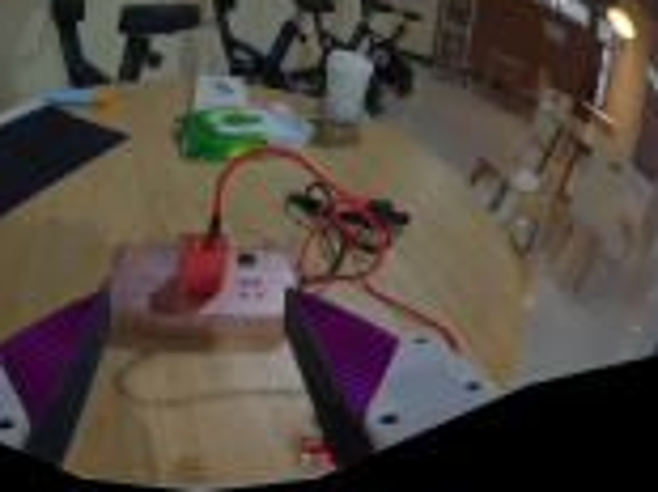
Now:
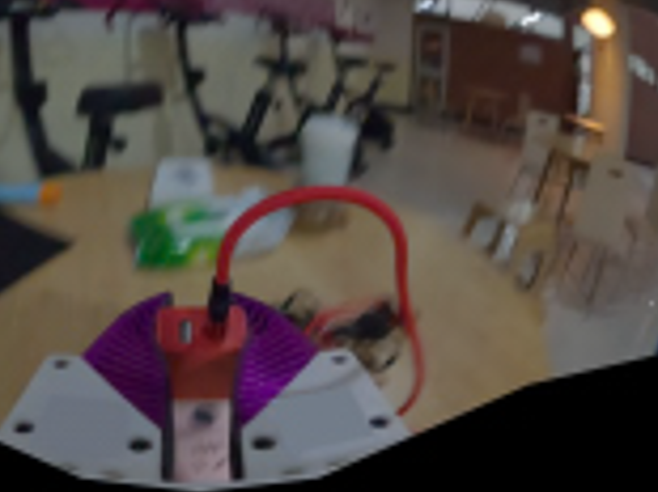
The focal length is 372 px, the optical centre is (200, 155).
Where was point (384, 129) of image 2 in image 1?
[404, 75]
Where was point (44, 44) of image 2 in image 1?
out of view
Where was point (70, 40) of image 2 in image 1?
out of view
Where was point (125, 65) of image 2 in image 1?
out of view
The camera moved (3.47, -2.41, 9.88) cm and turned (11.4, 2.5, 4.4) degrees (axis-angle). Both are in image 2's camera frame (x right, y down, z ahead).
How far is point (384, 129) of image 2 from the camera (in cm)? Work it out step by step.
Same point in image 1: (404, 75)
Lens distortion: too large to triangulate
Estimated depth ≈ 389.1 cm
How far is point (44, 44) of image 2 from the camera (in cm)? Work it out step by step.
Same point in image 1: out of view, so can't triangulate
Estimated depth ≈ 187.3 cm
